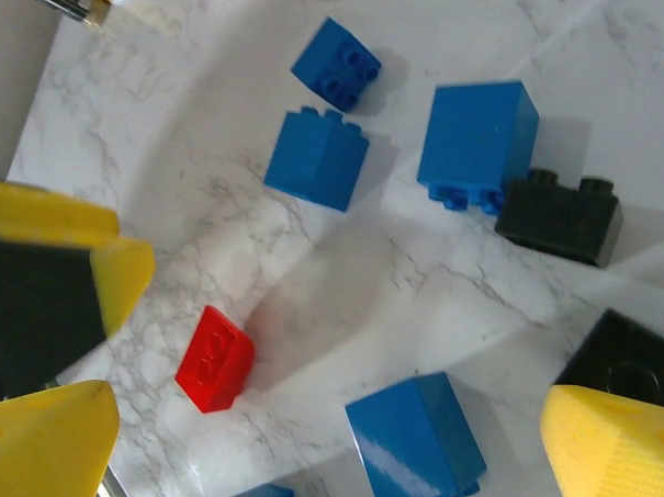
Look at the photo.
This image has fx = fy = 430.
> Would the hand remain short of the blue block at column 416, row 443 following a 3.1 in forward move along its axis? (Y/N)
N
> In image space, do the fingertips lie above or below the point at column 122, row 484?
above
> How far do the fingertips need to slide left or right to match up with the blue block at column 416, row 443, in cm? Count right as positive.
2.9
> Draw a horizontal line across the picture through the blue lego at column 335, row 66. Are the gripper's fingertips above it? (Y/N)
N
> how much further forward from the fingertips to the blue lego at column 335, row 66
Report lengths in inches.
5.8
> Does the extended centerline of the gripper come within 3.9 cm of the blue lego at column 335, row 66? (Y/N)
N
